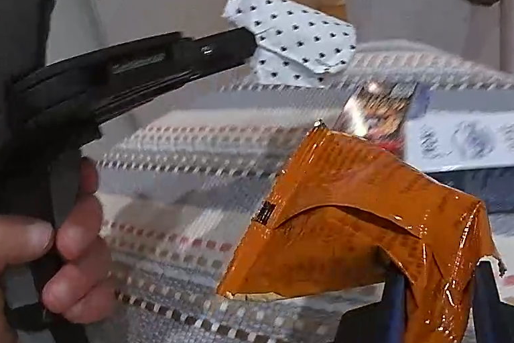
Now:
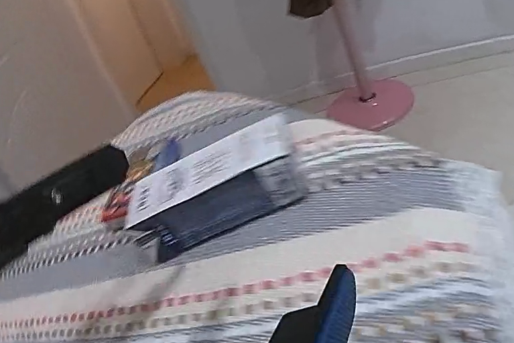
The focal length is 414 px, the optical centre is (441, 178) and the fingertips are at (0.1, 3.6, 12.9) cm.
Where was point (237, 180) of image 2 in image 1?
out of view
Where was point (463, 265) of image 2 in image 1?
out of view
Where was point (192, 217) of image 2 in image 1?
[492, 185]
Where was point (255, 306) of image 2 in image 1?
out of view
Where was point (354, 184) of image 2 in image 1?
out of view
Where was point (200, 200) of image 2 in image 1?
out of view
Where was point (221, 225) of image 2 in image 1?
out of view
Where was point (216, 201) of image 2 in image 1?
out of view
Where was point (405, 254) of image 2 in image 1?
out of view
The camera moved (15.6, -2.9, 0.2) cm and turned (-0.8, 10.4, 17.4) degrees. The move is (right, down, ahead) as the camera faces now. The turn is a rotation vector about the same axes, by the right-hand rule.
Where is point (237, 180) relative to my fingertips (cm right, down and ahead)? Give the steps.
Match in image 1: out of view, so can't triangulate
Estimated depth: about 23.5 cm
Right of the camera: about -12.7 cm
Down from the camera: about 0.1 cm
Offset = (right, down, depth) - fingertips = (-12.7, 0.1, 23.5) - (0.1, 3.6, 12.9) = (-12.8, -3.5, 10.6) cm
Between the fingers? no
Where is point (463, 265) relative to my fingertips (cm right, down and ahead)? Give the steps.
Match in image 1: out of view, so can't triangulate
Estimated depth: about 22.4 cm
Right of the camera = (x - centre x) * depth / focal length = (463 - 441) * 22.4 / 414 = 1.2 cm
Down from the camera = (y - centre y) * depth / focal length = (265 - 178) * 22.4 / 414 = 4.7 cm
Offset = (right, down, depth) - fingertips = (1.2, 4.7, 22.4) - (0.1, 3.6, 12.9) = (1.1, 1.1, 9.5) cm
Between the fingers? no
